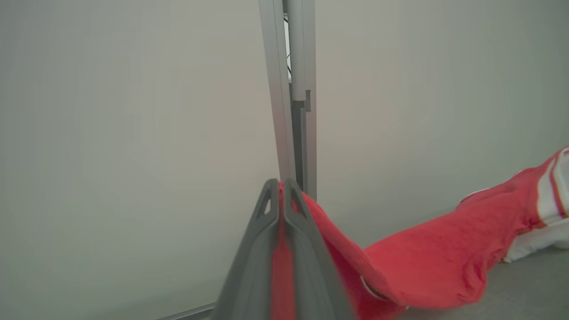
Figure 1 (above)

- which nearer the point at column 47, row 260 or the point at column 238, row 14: point at column 238, row 14
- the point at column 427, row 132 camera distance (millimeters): 434
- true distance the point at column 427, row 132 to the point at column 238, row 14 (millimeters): 403
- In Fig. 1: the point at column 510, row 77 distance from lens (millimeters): 424
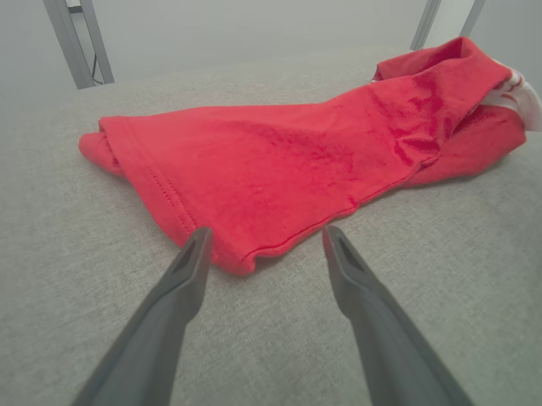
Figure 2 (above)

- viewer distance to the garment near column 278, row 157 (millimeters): 179
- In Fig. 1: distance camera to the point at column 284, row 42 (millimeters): 287
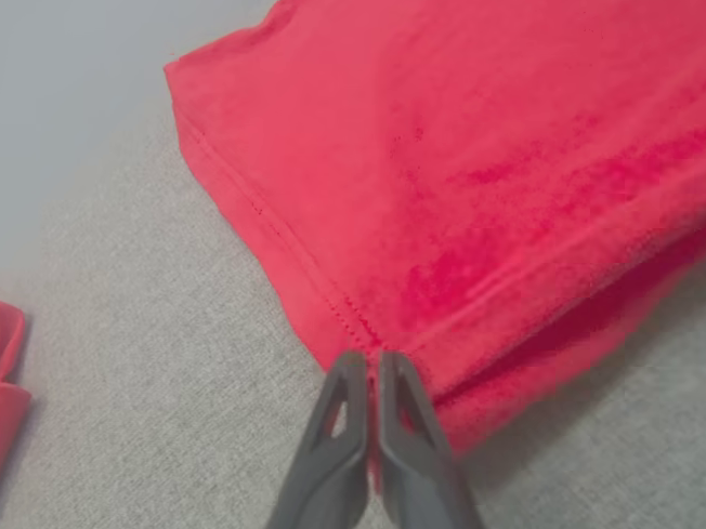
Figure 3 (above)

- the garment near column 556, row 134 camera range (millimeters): 158
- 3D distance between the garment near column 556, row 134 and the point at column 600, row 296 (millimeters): 55
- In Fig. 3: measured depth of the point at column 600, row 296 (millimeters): 128
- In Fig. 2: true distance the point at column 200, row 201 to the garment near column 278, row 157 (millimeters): 61
